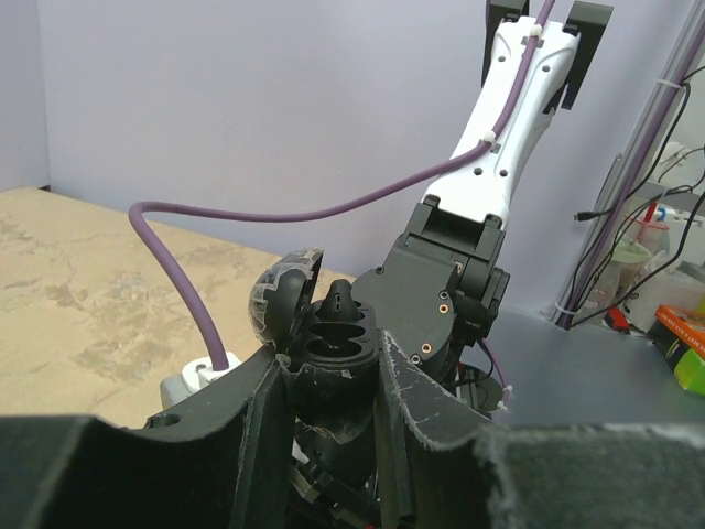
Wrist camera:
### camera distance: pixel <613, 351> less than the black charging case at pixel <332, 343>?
Nope

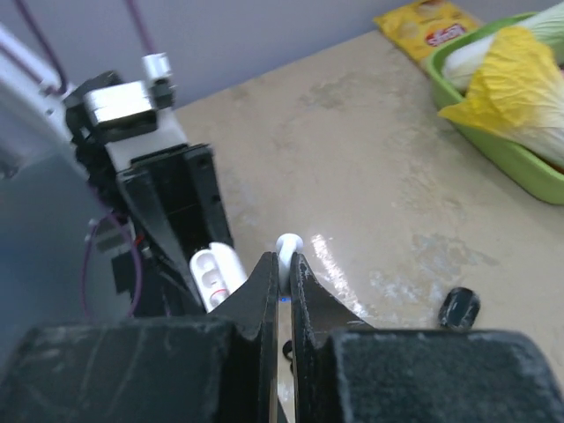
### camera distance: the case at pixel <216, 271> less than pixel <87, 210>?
Yep

